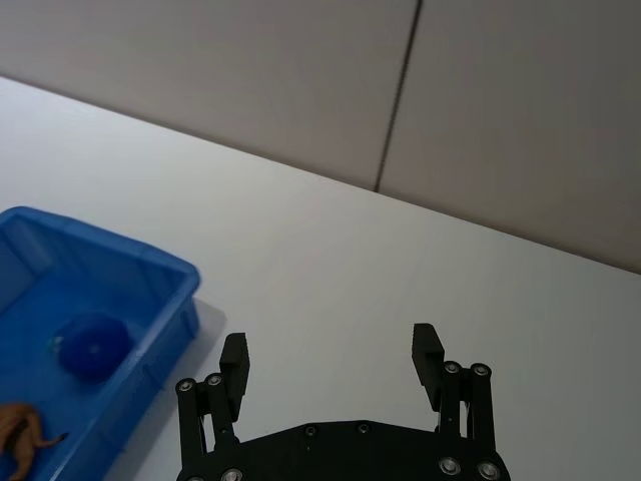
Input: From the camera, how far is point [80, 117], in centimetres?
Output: approximately 53.4 cm
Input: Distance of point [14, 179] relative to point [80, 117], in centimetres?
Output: approximately 13.4 cm
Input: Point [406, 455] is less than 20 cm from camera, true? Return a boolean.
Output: true
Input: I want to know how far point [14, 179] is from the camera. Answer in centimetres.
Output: approximately 44.6 cm
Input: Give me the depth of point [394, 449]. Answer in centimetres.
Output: approximately 10.7 cm
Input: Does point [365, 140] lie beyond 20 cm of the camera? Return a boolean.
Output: true
